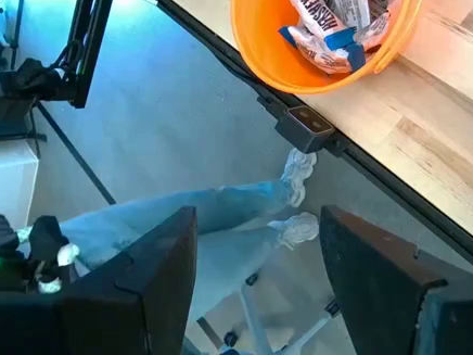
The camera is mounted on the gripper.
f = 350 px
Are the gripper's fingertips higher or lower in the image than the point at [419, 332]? higher
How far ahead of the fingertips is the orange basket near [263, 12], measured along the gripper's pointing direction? about 262 millimeters
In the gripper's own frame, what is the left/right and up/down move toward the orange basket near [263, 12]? right by 19 millimeters; up by 69 millimeters
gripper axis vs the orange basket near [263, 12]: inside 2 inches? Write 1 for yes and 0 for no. 0
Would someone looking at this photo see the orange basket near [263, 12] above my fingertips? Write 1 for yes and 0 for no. 1
